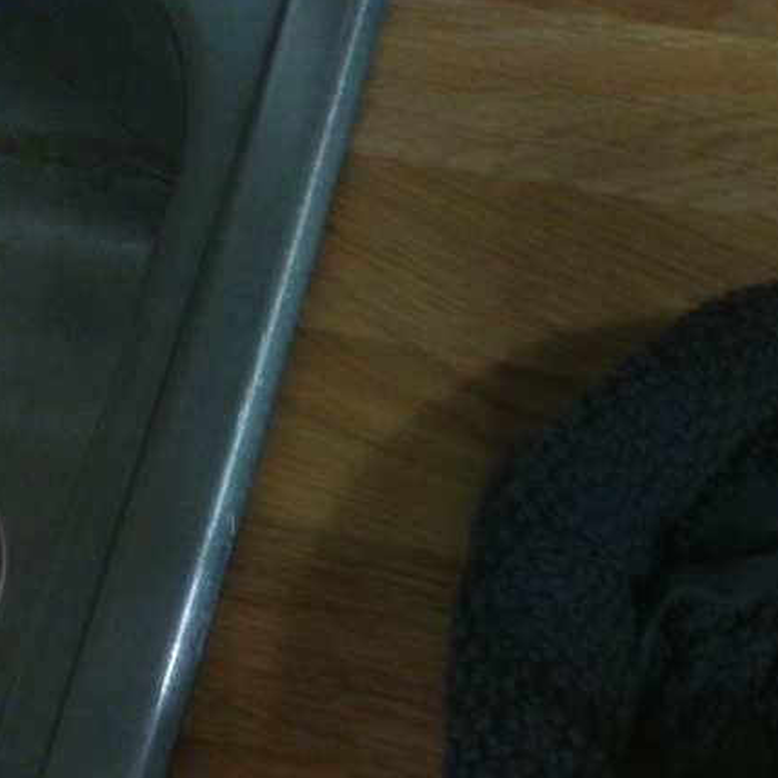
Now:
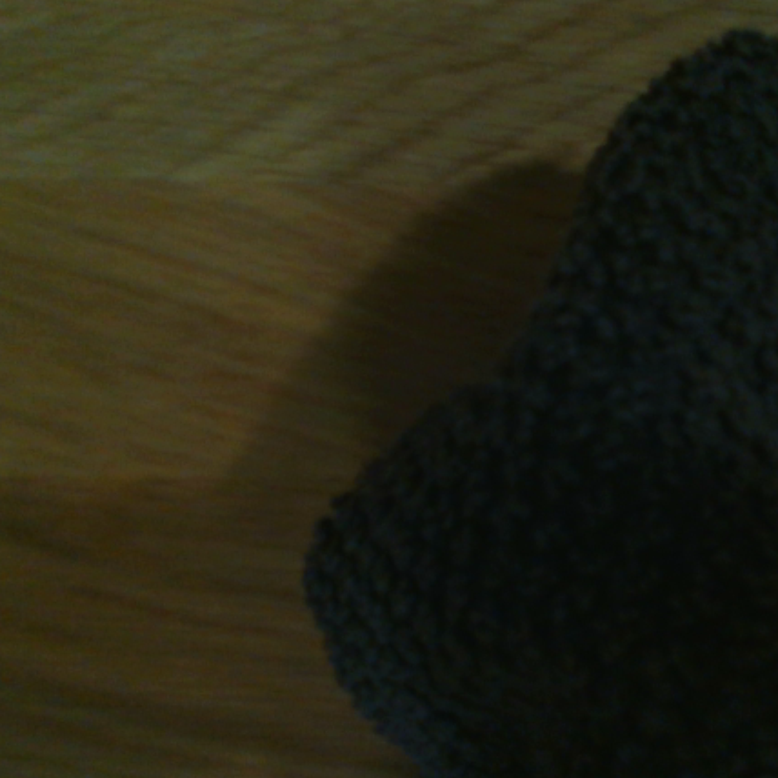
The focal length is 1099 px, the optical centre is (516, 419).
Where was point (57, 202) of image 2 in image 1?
out of view
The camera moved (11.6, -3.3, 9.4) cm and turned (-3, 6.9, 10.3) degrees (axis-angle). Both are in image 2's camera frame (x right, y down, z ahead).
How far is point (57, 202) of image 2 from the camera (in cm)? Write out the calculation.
In image 1: out of view, so can't triangulate
Estimated depth ≈ 19.0 cm
